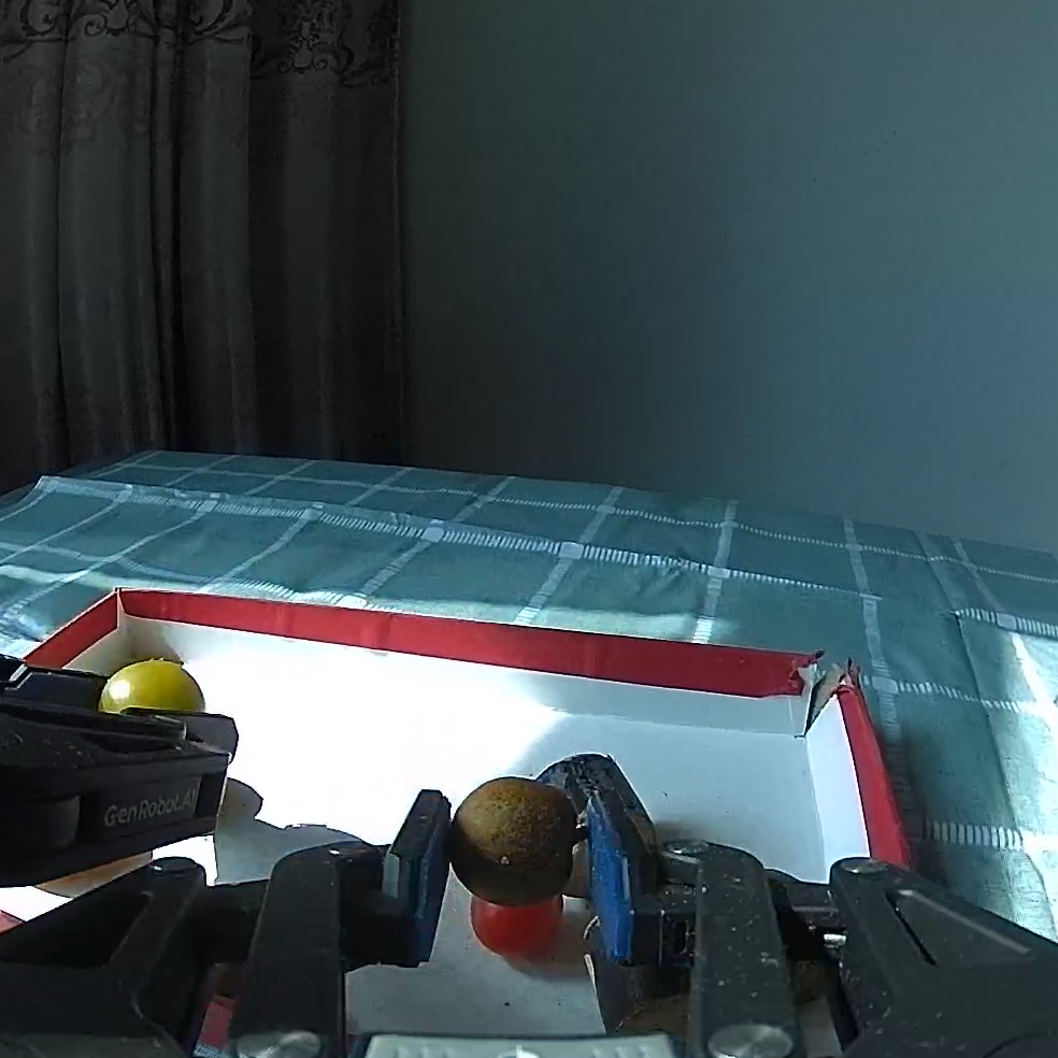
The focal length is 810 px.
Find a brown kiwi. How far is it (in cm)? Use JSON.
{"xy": [515, 830], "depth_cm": 13.1}
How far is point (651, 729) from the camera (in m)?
0.314
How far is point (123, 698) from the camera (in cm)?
22.0
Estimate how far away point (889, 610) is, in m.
0.433
